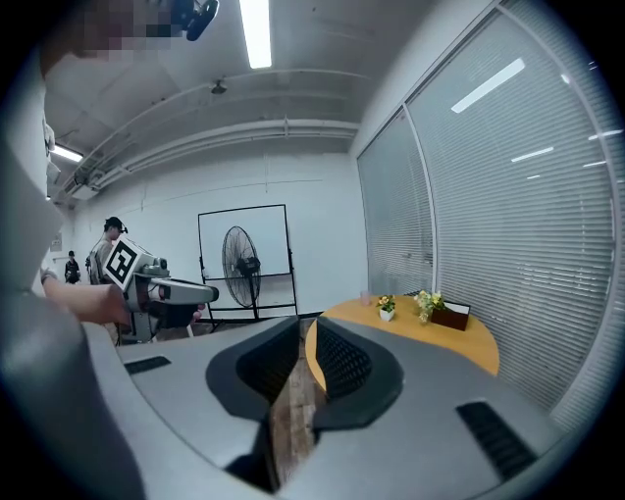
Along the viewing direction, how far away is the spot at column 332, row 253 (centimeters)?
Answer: 228.9
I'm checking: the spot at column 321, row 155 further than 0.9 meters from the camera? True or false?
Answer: true
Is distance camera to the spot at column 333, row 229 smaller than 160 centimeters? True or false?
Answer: false
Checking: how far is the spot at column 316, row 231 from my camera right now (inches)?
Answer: 88.8
